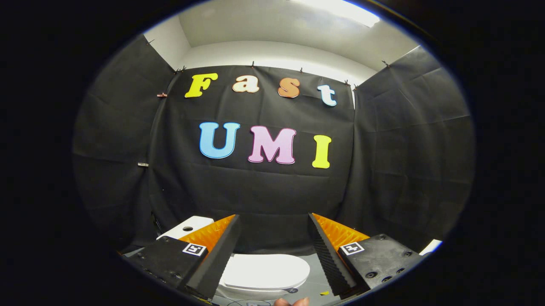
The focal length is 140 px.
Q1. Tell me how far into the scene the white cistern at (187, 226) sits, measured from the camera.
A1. around 46.3 centimetres

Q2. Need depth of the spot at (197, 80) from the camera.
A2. around 91.6 centimetres

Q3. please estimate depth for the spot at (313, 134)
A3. around 107.2 centimetres

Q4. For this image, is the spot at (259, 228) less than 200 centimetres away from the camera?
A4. yes

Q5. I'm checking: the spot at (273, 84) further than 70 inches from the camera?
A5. no

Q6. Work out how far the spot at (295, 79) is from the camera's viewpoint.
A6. around 107.3 centimetres

